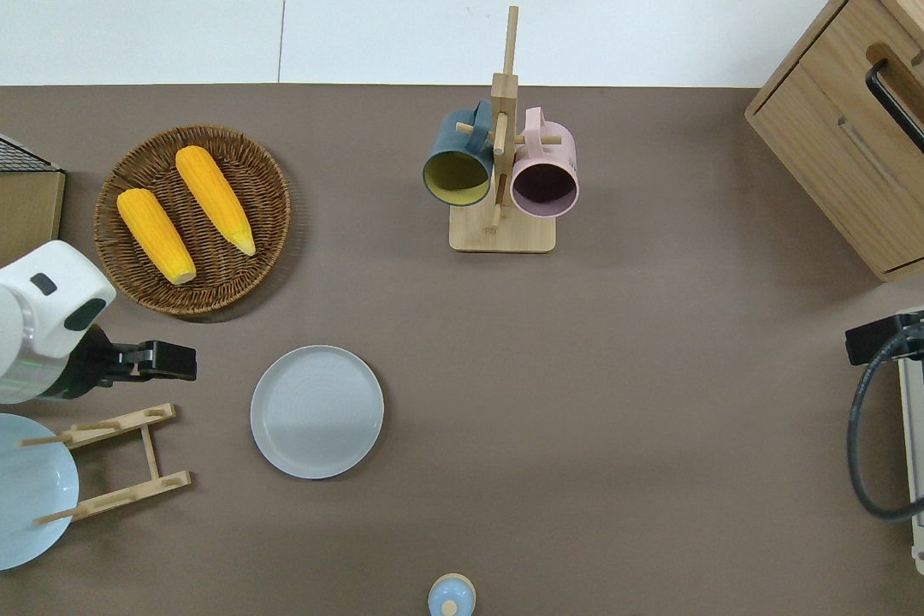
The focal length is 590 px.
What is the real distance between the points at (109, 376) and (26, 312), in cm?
12.9
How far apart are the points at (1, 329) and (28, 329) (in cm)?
2.0
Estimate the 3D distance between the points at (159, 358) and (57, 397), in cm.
7.8
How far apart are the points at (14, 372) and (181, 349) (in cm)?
15.2
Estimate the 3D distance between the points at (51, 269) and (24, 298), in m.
0.029
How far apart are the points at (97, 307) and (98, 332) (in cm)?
6.8
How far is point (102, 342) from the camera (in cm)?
51.5
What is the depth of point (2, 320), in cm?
41.2
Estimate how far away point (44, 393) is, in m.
0.477
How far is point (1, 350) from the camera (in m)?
0.411
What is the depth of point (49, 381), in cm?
45.9
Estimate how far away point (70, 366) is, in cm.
48.1
